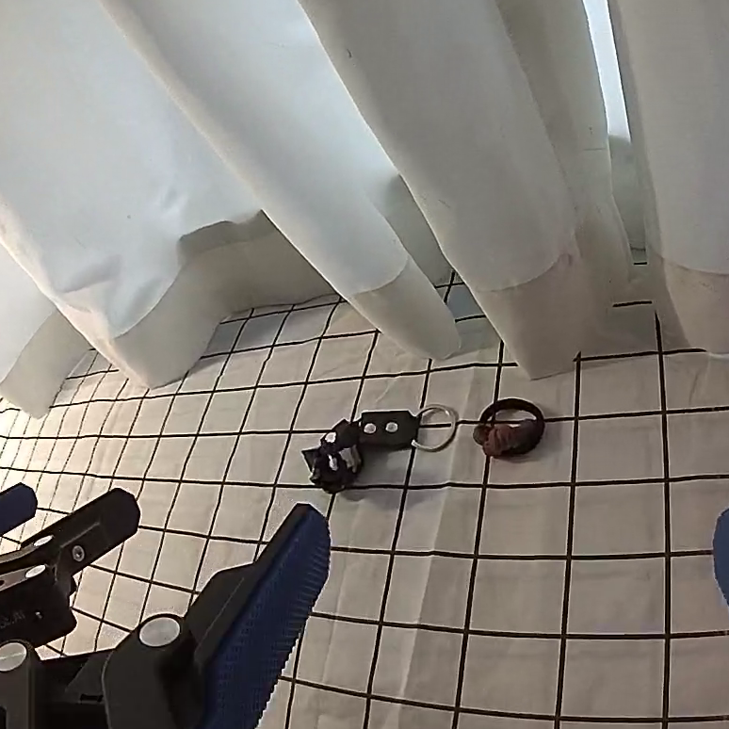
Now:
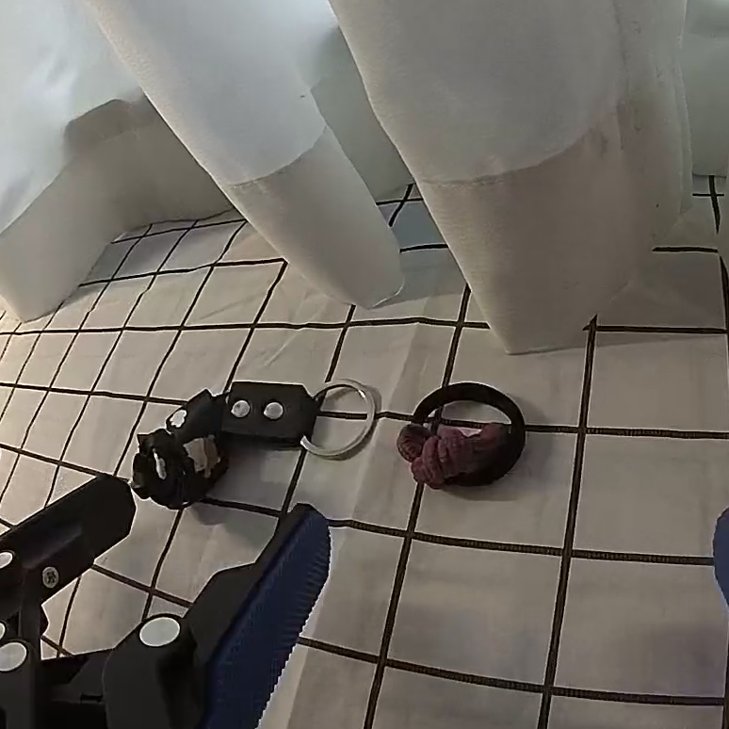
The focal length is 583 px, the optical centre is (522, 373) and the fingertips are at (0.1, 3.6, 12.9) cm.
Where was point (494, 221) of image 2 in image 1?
[513, 307]
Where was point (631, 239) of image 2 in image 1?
[595, 308]
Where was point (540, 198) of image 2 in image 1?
[538, 293]
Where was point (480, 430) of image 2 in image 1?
[520, 424]
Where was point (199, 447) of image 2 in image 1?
[348, 453]
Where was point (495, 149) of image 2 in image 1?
[512, 270]
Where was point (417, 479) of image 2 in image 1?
[486, 454]
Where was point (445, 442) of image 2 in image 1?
[500, 432]
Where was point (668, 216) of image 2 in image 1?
[620, 284]
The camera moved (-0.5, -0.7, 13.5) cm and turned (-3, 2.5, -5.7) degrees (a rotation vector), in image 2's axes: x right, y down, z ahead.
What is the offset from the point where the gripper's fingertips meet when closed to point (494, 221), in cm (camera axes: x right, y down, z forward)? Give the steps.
Match in image 1: (513, 307)
Lens distortion: too large to triangulate
Depth: about 15.4 cm
Right of the camera = (x - centre x) * depth / focal length = (494 - 522) * 15.4 / 583 = -0.7 cm
Down from the camera = (y - centre y) * depth / focal length = (221 - 373) * 15.4 / 583 = -4.0 cm
From the fingertips = (right, down, depth) - fingertips = (-0.7, -4.0, 15.4) - (0.1, 3.6, 12.9) = (-0.8, -7.6, 2.5) cm
Is that point where the fingertips would close? no
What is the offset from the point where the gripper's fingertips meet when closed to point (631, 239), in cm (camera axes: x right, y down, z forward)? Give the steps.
Match in image 1: (595, 308)
Lens distortion: small
Without the rotation = (595, 308) rotated by (3, -2.5, 5.7) degrees = (577, 284)
Parallax in x = 577 - 631 = -54 px
Pixels from centre = 577 - 522 = 55 px
Depth = (focal length * move right - pixels from centre * move ahead) / parallax = (583 * (-0.5) - 55 * 13.5) / (-54) = (-291.5 - 742.5) / (-54) = -1034 / (-54) = 19.1 cm
Right of the camera: about 3.7 cm
Down from the camera: about -4.5 cm
From the fingertips = (right, down, depth) - fingertips = (3.7, -4.5, 19.1) - (0.1, 3.6, 12.9) = (3.6, -8.1, 6.2) cm
Is that point where the fingertips would close? no
